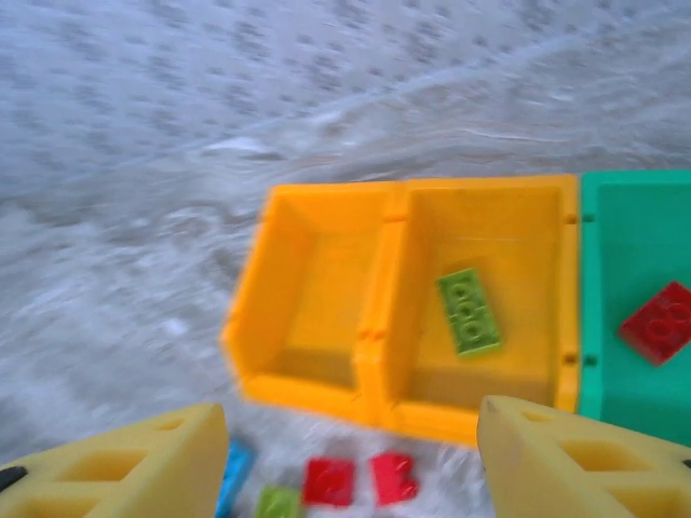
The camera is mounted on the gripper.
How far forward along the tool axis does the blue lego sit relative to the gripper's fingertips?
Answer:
around 0.17 meters
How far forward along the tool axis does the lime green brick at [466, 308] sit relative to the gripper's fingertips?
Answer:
around 0.20 meters
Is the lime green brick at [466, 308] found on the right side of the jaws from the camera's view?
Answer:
yes
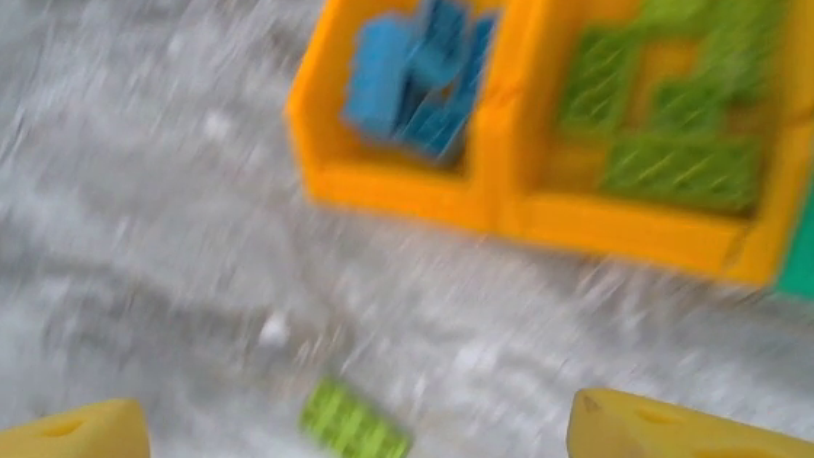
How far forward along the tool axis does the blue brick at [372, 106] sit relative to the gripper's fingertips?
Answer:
around 0.25 meters
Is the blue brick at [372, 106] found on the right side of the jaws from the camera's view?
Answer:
yes
